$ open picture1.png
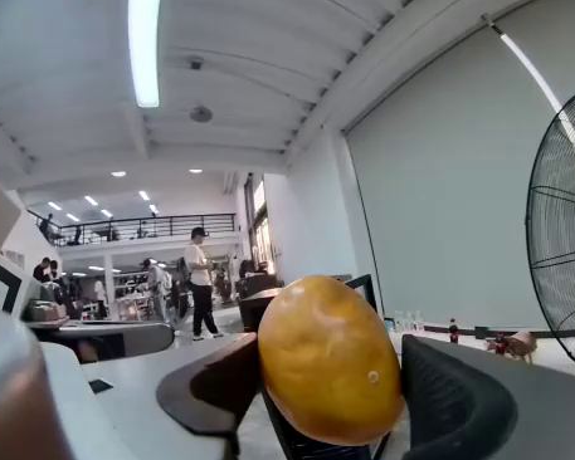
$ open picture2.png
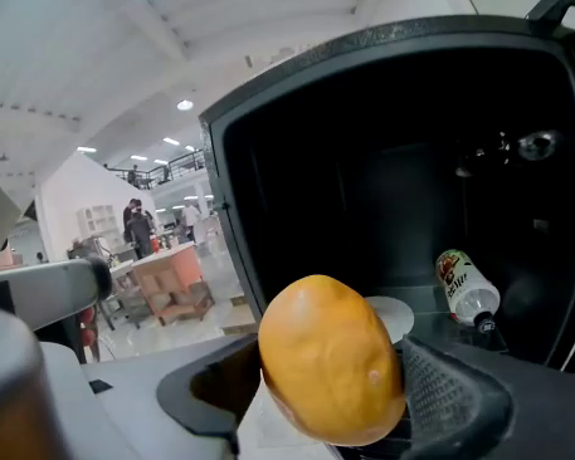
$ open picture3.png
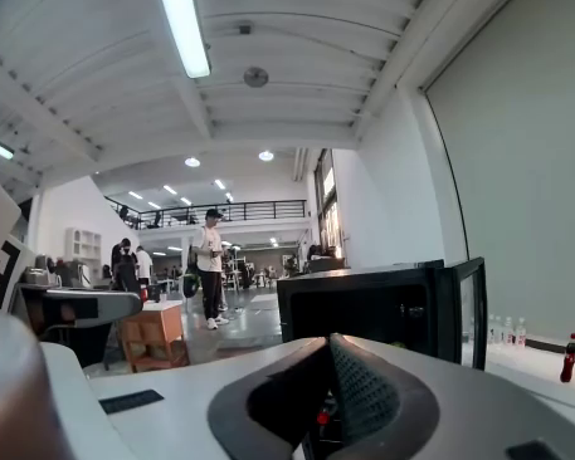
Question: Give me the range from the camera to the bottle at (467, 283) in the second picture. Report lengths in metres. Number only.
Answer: 0.21

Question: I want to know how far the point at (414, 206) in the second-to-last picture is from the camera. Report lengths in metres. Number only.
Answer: 0.37

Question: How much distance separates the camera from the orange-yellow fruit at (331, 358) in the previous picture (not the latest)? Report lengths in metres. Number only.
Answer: 0.06

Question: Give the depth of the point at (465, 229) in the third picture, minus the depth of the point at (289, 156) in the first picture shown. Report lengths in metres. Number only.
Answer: -1.88

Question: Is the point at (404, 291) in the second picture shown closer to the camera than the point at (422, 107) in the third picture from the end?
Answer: yes

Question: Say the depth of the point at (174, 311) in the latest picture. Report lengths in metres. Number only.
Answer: 2.13

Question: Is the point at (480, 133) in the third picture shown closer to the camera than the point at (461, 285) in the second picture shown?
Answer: no

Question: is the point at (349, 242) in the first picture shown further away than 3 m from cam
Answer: no

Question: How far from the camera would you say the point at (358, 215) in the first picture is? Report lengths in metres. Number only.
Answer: 1.92

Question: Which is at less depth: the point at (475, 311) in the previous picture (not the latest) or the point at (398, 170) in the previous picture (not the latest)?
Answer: point at (475, 311) in the previous picture (not the latest)

